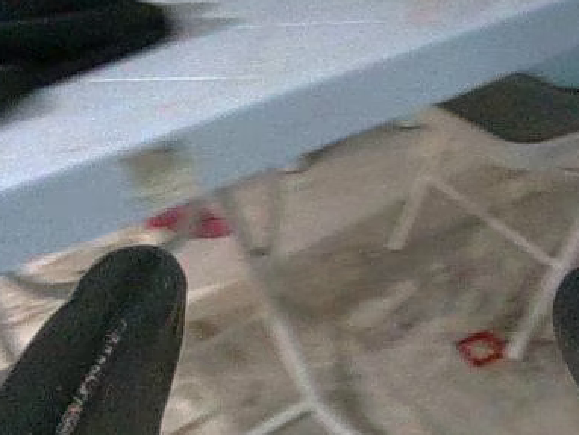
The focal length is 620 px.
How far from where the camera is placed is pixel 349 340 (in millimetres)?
1161

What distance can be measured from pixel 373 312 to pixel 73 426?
46.09 inches

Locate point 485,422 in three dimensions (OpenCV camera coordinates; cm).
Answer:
(31.5, 33.0, 95.8)

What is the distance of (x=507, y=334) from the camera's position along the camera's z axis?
1094 mm

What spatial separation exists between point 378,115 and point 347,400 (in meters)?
0.755

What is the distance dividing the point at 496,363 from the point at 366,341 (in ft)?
0.793

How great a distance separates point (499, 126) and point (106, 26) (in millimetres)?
656

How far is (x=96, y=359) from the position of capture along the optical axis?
70mm

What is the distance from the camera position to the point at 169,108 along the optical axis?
0.361 metres

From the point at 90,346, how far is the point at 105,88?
361 mm

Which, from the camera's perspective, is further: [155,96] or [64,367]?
[155,96]

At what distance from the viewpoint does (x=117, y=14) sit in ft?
1.512

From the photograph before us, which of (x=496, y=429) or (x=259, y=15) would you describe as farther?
(x=496, y=429)

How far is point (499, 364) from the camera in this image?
104.4cm

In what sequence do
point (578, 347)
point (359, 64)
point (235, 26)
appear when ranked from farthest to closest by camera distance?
1. point (235, 26)
2. point (359, 64)
3. point (578, 347)

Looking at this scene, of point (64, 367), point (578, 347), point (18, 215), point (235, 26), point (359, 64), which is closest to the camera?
point (64, 367)

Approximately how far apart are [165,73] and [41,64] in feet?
0.274

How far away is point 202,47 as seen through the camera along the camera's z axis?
1.481ft

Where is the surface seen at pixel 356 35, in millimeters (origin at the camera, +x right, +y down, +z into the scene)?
(46, -125, 425)

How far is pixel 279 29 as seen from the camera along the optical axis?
18.36 inches

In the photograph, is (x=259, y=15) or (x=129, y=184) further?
(x=259, y=15)

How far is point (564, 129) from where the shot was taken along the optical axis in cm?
89.8

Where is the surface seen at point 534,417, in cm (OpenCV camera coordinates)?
(39.1, 32.0, 94.6)
